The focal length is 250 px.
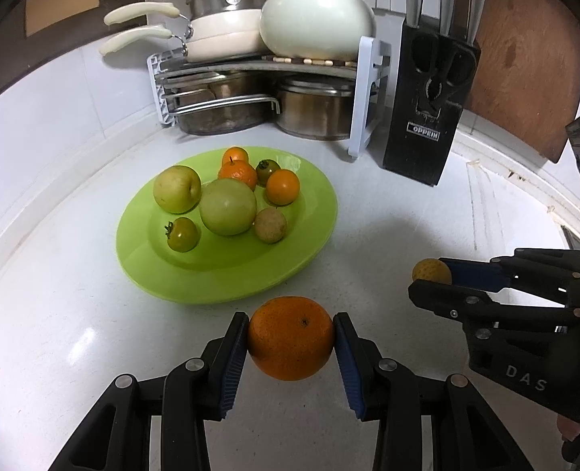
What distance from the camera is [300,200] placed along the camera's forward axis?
0.238 m

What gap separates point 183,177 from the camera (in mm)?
213

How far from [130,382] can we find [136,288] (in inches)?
5.75

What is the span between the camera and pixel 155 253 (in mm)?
192

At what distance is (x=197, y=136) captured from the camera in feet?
1.286

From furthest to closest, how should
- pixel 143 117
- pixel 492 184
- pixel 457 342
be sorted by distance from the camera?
pixel 143 117, pixel 492 184, pixel 457 342

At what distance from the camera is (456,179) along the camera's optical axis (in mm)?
305

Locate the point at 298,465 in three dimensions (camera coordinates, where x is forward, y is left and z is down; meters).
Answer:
(0.096, -0.005, 0.131)

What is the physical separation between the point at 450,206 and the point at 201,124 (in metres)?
0.390

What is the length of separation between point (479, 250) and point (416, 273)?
5.54 inches

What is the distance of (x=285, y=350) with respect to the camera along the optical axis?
0.092 meters

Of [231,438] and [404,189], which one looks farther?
[404,189]

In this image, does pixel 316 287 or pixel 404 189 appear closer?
pixel 316 287

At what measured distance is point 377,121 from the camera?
367 mm

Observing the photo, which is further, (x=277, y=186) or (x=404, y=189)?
(x=404, y=189)

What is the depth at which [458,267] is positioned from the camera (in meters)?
0.134

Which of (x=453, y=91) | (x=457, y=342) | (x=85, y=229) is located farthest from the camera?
(x=85, y=229)

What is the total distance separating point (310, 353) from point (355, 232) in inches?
5.89

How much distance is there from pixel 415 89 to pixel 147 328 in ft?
1.161

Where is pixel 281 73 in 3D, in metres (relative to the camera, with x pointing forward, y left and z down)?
(0.341, 0.013, -0.265)

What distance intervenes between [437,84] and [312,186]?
0.614 feet

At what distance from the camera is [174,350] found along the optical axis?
14.6 cm

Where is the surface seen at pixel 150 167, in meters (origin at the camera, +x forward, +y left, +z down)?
(0.324, 0.211, -0.108)
